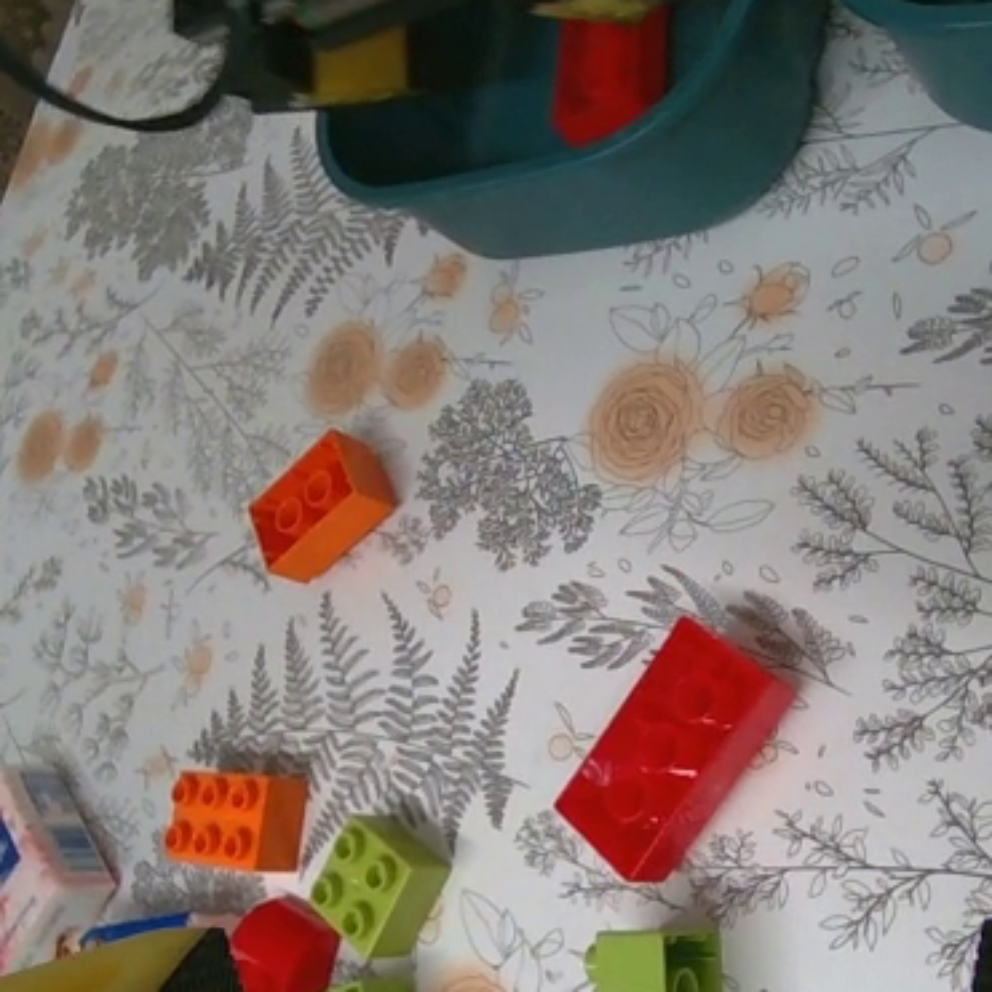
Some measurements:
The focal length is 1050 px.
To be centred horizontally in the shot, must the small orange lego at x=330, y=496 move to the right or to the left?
Right

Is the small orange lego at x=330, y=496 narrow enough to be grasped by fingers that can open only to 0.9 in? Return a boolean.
False

